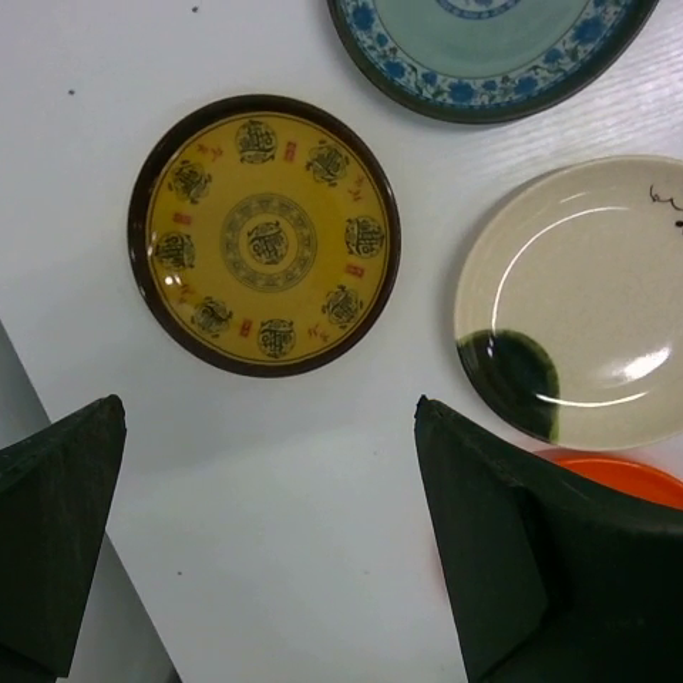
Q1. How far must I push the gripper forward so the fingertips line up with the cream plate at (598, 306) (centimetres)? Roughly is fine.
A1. Something like 12cm.

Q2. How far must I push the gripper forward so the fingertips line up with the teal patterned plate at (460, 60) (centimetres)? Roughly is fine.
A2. Something like 20cm.

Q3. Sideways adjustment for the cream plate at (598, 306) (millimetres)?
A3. 168mm right.

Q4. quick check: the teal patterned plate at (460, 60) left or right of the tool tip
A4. Looks like right.

